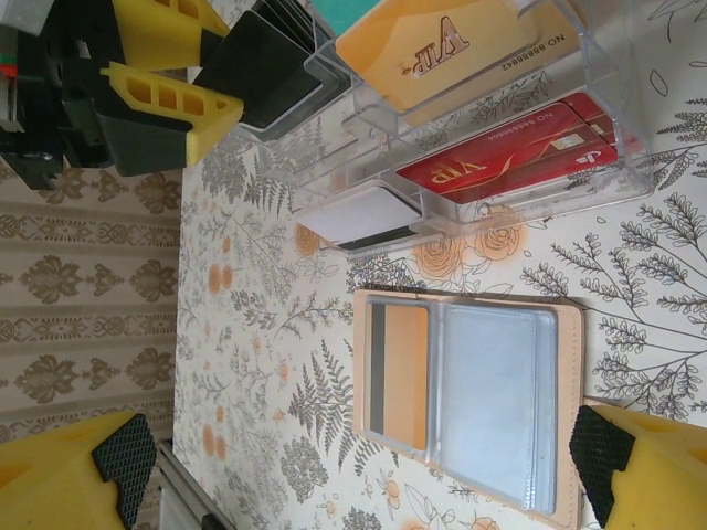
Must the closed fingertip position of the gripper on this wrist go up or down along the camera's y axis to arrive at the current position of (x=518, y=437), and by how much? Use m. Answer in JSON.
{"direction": "down", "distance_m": 0.050}

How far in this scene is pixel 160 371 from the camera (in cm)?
69.7

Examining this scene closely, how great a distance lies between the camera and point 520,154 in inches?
7.36

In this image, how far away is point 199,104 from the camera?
0.203 metres

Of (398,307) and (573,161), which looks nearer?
(573,161)

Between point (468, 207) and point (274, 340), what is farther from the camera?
point (274, 340)

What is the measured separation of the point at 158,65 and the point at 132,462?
21.3cm

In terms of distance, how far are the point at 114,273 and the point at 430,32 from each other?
64.0 centimetres

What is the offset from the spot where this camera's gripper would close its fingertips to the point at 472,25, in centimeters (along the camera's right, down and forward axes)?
(4.1, -12.3, 6.3)

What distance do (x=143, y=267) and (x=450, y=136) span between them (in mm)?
583

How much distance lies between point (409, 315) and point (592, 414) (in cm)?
18.3

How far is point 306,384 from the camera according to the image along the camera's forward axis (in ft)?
1.218

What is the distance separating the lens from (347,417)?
1.071 ft

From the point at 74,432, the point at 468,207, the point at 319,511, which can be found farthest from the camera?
the point at 319,511

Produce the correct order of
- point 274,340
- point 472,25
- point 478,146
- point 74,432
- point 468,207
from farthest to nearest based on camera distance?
1. point 274,340
2. point 468,207
3. point 478,146
4. point 472,25
5. point 74,432

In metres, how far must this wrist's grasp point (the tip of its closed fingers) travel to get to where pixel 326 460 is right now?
0.280

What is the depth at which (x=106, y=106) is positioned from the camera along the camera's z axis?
172 millimetres

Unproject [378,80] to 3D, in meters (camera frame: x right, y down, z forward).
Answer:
(0.010, -0.082, 0.190)

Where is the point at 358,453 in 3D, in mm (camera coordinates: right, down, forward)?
(1, 138, 314)

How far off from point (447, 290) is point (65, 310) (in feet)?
1.954

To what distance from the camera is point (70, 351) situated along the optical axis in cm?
61.9

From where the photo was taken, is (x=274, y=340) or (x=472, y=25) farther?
(x=274, y=340)

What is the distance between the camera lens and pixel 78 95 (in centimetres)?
17.1

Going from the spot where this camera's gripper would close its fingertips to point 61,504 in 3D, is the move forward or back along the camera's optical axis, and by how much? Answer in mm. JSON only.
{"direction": "back", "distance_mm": 27}

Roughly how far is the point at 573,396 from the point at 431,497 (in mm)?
118

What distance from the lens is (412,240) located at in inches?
10.71

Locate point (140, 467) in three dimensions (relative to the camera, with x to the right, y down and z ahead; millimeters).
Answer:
(-45, 42, 89)
